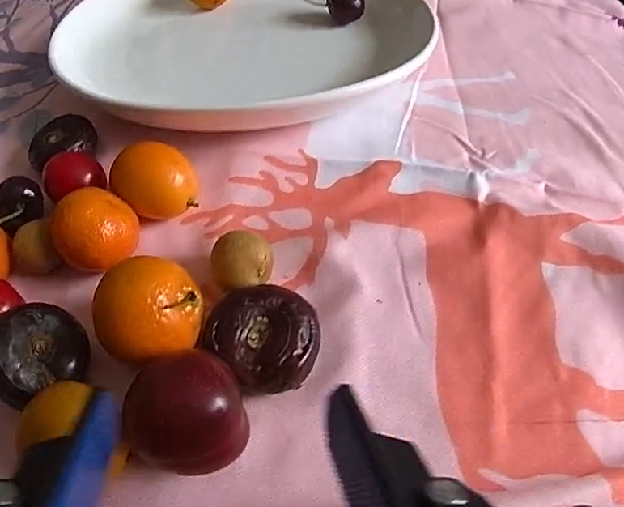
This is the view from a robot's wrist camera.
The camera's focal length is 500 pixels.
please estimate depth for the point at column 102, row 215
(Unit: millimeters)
Depth: 186 millimeters.

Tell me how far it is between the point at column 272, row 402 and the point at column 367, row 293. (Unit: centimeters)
They're about 5.8 centimeters apart.

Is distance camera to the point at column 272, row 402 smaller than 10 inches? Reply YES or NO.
YES

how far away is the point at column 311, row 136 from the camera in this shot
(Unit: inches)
10.3 inches.

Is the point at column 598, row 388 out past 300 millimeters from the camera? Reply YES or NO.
NO

